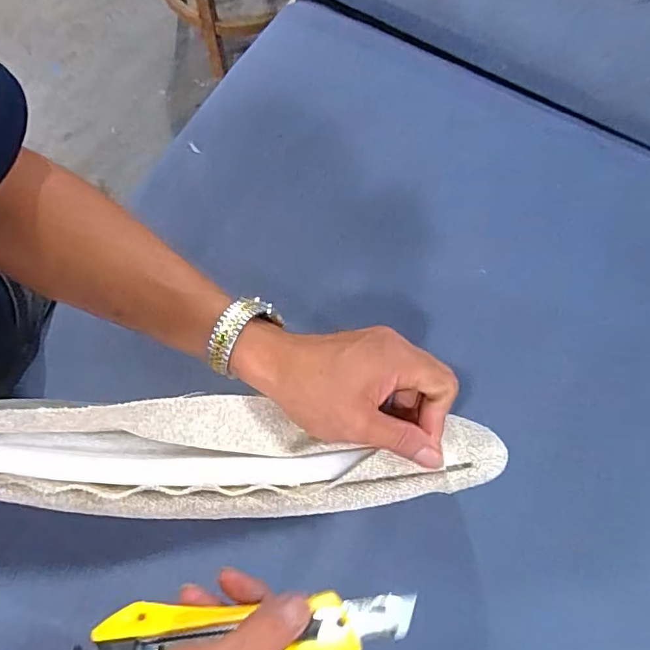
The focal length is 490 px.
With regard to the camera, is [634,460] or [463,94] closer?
[634,460]

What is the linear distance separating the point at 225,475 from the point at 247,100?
0.499 meters

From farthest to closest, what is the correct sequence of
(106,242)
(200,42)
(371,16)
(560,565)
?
(200,42)
(371,16)
(560,565)
(106,242)

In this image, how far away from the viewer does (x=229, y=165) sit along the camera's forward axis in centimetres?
61.3

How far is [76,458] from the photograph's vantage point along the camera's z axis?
319 mm

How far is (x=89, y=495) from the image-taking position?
12.34 inches

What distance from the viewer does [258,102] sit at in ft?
2.071

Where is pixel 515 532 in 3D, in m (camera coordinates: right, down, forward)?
(0.207, 0.227, 0.545)

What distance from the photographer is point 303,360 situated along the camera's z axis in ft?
0.972

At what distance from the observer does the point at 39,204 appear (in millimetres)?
303

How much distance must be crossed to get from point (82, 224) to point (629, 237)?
586mm

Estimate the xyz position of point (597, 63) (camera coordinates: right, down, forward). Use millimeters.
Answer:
(324, -312, 602)

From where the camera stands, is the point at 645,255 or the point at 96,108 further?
the point at 96,108

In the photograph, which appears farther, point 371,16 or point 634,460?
point 371,16

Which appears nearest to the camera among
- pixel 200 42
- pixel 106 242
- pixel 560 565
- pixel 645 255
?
pixel 106 242

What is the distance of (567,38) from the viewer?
0.612 meters

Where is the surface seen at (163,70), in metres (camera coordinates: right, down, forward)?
(-0.509, -0.795, 1.524)

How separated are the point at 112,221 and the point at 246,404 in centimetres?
14.6

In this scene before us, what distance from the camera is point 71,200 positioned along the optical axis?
1.010 ft

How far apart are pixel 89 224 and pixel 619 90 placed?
614 millimetres

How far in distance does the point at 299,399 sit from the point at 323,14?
1.925 feet

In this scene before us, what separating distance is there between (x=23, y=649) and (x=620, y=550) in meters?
0.608

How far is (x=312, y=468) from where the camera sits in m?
0.320
